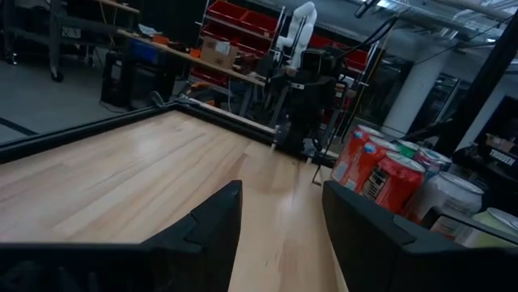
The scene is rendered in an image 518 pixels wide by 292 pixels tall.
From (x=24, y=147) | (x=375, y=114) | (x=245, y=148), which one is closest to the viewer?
(x=24, y=147)

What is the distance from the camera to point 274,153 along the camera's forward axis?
72.6 centimetres

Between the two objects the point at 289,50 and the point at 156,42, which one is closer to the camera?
the point at 289,50

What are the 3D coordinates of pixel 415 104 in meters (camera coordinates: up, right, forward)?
(0.816, 2.863, 4.810)

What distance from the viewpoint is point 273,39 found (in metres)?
4.259

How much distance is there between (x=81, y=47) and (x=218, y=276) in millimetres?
4591

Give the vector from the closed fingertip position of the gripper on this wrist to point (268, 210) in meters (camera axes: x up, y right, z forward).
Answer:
(-0.088, 0.004, 0.346)

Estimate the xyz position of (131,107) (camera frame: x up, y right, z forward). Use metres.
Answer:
(0.468, -1.479, 2.985)

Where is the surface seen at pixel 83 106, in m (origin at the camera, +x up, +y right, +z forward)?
(0.433, -1.846, 2.696)

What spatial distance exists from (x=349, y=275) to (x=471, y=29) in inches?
230.81

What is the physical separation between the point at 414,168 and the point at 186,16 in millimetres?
4745

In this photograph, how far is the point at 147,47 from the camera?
3.039 m

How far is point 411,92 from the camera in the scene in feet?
15.764

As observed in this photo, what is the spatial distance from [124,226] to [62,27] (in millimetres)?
3937

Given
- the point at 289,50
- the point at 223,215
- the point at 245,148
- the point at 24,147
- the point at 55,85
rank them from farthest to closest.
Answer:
the point at 55,85, the point at 289,50, the point at 245,148, the point at 24,147, the point at 223,215

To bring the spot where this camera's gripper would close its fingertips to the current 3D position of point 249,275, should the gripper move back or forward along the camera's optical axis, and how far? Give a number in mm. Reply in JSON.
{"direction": "forward", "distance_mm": 203}

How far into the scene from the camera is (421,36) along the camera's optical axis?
182.46 inches

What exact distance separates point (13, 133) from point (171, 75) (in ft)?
5.326

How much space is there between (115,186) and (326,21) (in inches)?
197.64

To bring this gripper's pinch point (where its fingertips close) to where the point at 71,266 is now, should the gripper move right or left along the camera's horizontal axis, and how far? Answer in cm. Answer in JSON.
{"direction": "left", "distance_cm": 3.6}

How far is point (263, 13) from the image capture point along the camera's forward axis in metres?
4.434

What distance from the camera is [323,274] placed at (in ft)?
1.163

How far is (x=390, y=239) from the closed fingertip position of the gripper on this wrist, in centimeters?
5.3

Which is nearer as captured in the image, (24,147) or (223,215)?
(223,215)

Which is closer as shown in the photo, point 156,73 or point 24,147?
point 24,147

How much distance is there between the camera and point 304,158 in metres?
0.759

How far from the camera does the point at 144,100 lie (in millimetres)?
2928
